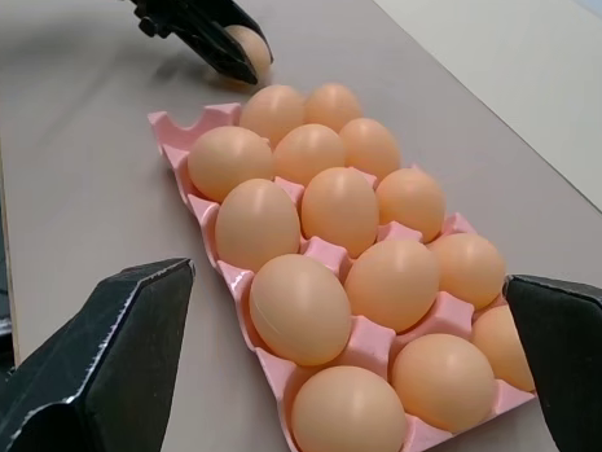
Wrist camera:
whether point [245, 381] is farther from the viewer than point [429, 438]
Yes
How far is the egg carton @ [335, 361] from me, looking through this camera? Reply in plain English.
Its depth is about 0.203 metres.
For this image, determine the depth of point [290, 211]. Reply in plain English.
The depth is 0.240 metres.
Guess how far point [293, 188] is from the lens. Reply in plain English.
The depth is 0.266 metres.
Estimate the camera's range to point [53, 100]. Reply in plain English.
Approximately 0.348 metres.
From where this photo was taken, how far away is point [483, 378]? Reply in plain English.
Somewhere near 0.195 metres.
